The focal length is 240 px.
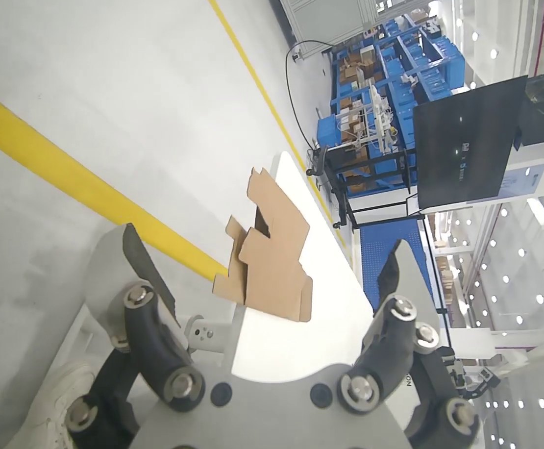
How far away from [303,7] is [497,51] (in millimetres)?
4358

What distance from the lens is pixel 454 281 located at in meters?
5.777

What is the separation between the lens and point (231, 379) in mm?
59

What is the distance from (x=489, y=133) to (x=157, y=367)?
2.906 meters

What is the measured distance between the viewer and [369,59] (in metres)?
4.715

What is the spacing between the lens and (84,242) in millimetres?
640

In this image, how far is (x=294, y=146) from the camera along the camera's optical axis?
7.451 ft

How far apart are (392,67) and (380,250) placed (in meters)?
3.328

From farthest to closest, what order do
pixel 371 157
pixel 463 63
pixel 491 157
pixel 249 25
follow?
1. pixel 463 63
2. pixel 371 157
3. pixel 491 157
4. pixel 249 25

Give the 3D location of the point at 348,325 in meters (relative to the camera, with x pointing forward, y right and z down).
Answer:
(0.658, 0.219, 0.288)

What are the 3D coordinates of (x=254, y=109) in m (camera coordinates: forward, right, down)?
(1.668, -0.123, -0.818)

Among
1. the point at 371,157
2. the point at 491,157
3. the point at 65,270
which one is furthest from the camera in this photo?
the point at 371,157

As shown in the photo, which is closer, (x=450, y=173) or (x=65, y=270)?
(x=65, y=270)

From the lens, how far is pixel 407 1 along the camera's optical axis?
2.288 meters

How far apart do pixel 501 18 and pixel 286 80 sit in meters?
4.642

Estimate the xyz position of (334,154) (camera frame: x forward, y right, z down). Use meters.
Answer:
(2.597, 0.691, -0.771)

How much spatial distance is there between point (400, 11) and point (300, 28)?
3.493ft

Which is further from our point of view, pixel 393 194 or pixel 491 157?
pixel 393 194

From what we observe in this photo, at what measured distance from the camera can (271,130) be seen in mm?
1858

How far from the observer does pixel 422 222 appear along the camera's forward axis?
375.0 cm

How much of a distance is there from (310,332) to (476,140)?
2.665 meters

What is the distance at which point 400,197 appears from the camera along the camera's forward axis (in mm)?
3418

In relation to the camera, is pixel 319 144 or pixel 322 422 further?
pixel 319 144
